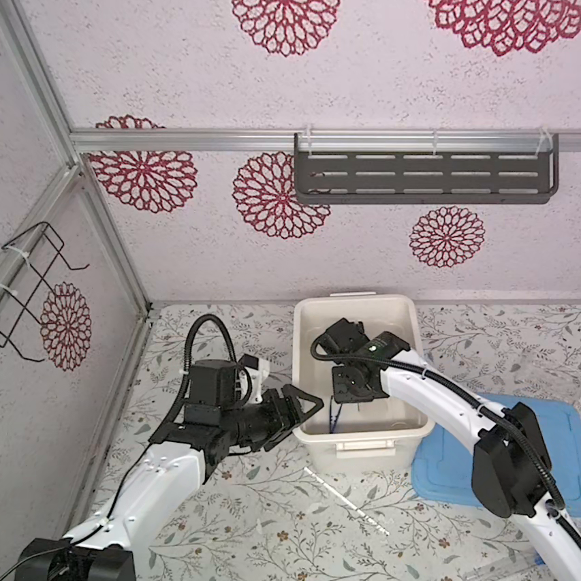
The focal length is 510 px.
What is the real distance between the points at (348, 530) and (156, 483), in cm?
44.0
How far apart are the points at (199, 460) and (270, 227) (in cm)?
66.0
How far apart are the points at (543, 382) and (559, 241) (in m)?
0.33
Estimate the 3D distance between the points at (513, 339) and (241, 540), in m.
0.73
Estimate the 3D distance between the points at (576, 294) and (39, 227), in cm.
116.3
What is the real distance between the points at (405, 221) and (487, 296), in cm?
31.3
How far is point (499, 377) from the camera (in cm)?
110.3
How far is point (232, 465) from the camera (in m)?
0.97
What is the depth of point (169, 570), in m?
0.85
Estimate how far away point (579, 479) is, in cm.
93.8
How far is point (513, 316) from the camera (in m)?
1.22
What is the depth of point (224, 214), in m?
1.09
